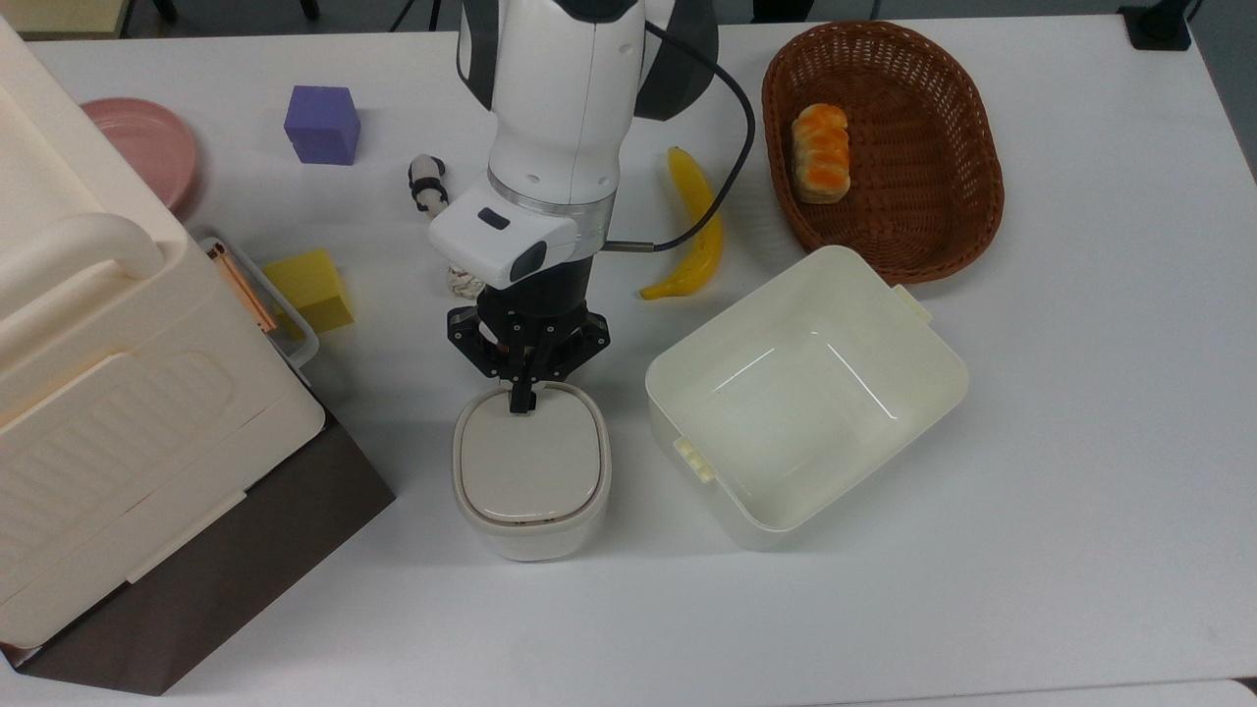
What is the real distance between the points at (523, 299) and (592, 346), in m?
0.091
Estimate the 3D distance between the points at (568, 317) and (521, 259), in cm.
12.2
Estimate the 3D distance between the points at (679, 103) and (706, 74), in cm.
2.8
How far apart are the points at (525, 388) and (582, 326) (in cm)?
7.5
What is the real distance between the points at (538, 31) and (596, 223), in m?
0.133
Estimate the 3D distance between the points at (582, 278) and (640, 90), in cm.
13.6
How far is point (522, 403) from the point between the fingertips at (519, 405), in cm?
1.2
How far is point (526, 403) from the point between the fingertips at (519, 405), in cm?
1.9
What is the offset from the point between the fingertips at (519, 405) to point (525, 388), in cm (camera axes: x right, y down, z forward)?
0.9, -1.5, -2.7
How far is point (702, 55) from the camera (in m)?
0.599
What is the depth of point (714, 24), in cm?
60.4
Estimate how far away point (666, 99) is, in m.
0.615
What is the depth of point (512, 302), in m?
0.616
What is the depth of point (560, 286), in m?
0.607
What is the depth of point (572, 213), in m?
0.557
